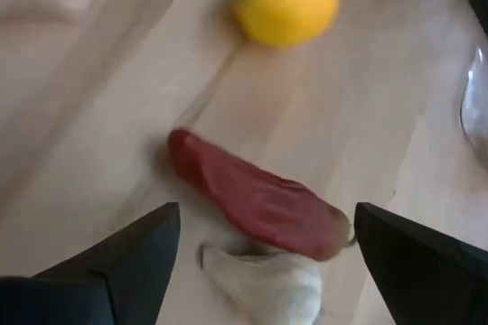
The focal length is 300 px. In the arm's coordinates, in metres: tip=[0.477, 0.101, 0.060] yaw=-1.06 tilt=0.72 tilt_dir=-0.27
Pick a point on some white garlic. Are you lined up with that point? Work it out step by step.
White garlic: at (264, 280)
Going straight down, the gripper lands at: (224, 210)
Error right in the image ≈ 0.022 m
Error up in the image ≈ -0.036 m
Image right, in the arm's axes = (cos(yaw), sin(yaw)) = (cos(-1.06), sin(-1.06)) = (0.489, -0.872)
Image up, in the arm's axes = (-sin(yaw), cos(yaw)) = (0.872, 0.489)
Move = error right × image right + error up × image up = 0.022 × (0.489, -0.872) + (-0.036) × (0.872, 0.489) = (-0.021, -0.037) m
Goal = tip + move = (0.477, 0.101) + (-0.021, -0.037) = (0.456, 0.064) m
Distance to move = √((-0.021)² + (-0.037)²) = 0.043 m
Lined up (within 0.02 m)? 0.043 ≥ 0.02, so no
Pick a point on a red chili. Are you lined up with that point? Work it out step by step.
Red chili: at (256, 203)
Going straight down, the gripper lands at: (224, 210)
Error right in the image ≈ 0.017 m
Error up in the image ≈ 0.003 m
Image right, in the arm's axes = (cos(yaw), sin(yaw)) = (cos(-1.06), sin(-1.06)) = (0.489, -0.872)
Image up, in the arm's axes = (-sin(yaw), cos(yaw)) = (0.872, 0.489)
Move = error right × image right + error up × image up = 0.017 × (0.489, -0.872) + 0.003 × (0.872, 0.489) = (0.011, -0.013) m
Goal = tip + move = (0.477, 0.101) + (0.011, -0.013) = (0.488, 0.088) m
Distance to move = √(0.011² + (-0.013)²) = 0.017 m
Lined up (within 0.02 m)? 0.017 < 0.02, so yes
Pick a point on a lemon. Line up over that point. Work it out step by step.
Lemon: at (285, 13)
Going straight down, the gripper lands at: (224, 210)
Error right in the image ≈ 0.027 m
Error up in the image ≈ 0.101 m
Image right, in the arm's axes = (cos(yaw), sin(yaw)) = (cos(-1.06), sin(-1.06)) = (0.489, -0.872)
Image up, in the arm's axes = (-sin(yaw), cos(yaw)) = (0.872, 0.489)
Move = error right × image right + error up × image up = 0.027 × (0.489, -0.872) + 0.101 × (0.872, 0.489) = (0.101, 0.026) m
Goal = tip + move = (0.477, 0.101) + (0.101, 0.026) = (0.578, 0.127) m
Distance to move = √(0.101² + 0.026²) = 0.104 m
Lined up already (within 0.02 m)? 0.104 ≥ 0.02, so no
